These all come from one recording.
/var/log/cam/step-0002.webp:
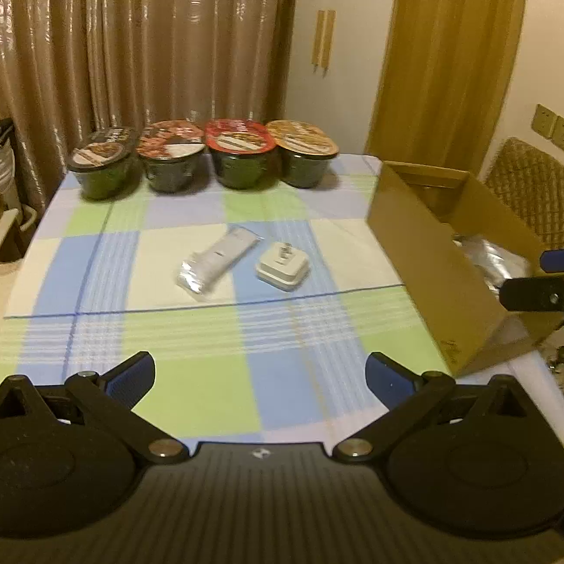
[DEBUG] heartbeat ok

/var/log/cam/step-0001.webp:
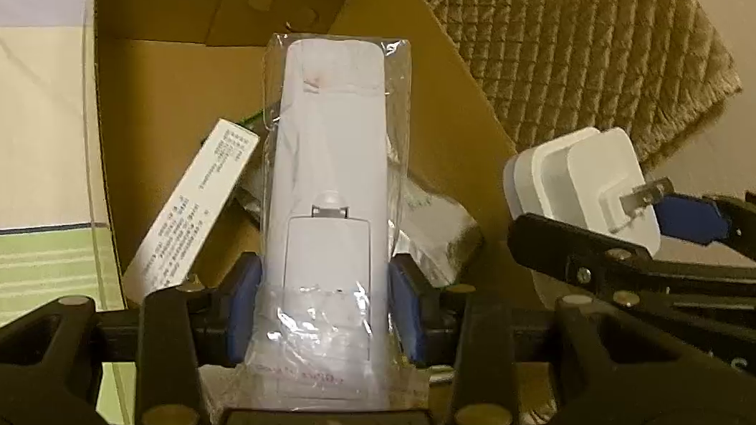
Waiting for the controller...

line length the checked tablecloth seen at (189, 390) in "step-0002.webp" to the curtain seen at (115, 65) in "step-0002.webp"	142.8 cm
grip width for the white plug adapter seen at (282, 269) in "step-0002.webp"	6.8 cm
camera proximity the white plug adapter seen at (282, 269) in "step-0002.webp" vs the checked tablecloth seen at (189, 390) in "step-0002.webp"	the checked tablecloth
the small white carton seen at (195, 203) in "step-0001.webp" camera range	25.4 cm
